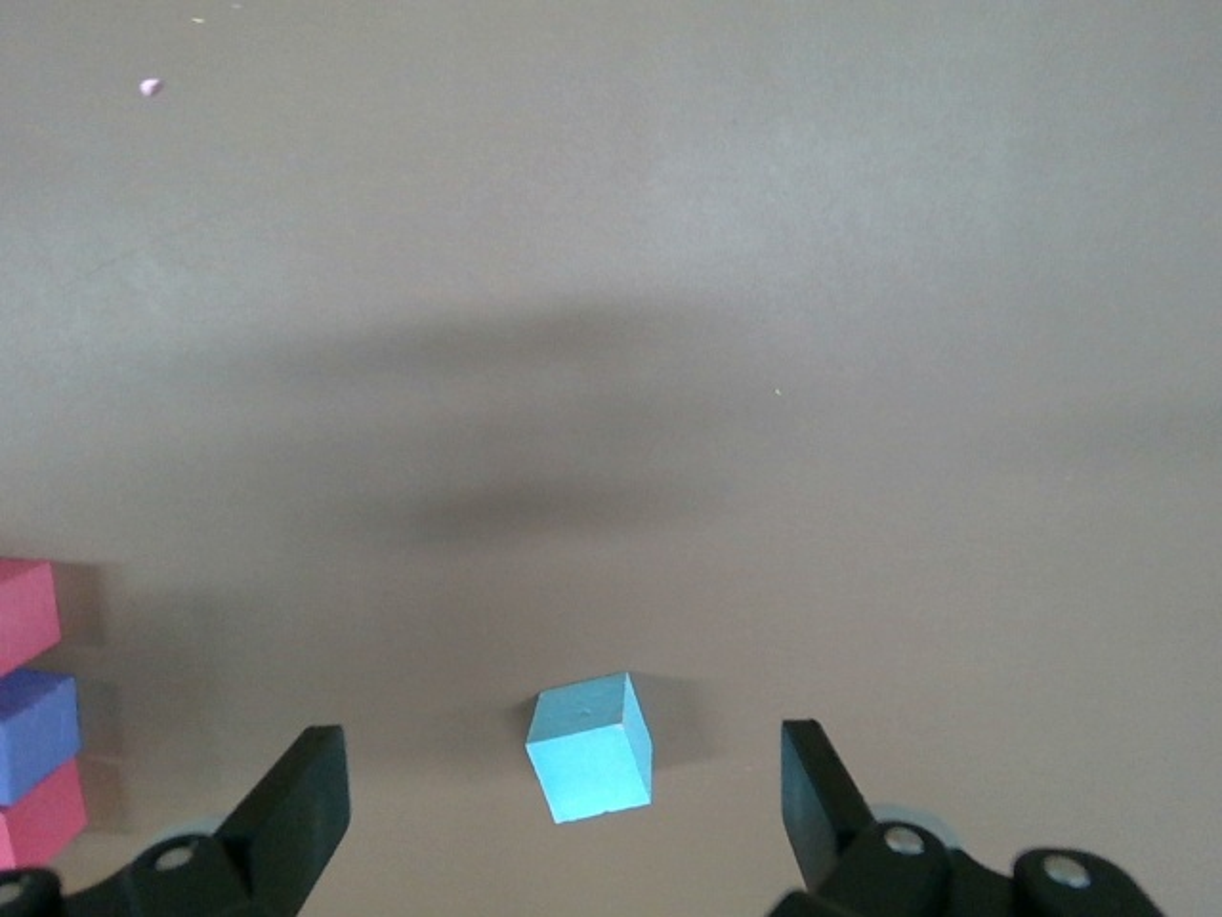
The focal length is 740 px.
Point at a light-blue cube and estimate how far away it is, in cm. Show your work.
Pixel: (590, 747)
Endpoints: (575, 684), (604, 813)
Apparent span = √((604 - 575)² + (813 - 684)²) = 132 px
True span ≈ 7.8 cm
Distance from the camera = focal length · true span / apparent span = 740 · 7.8 / 132 = 43.7 cm
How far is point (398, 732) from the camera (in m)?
0.510
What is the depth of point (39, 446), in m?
0.470
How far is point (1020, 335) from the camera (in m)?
0.416
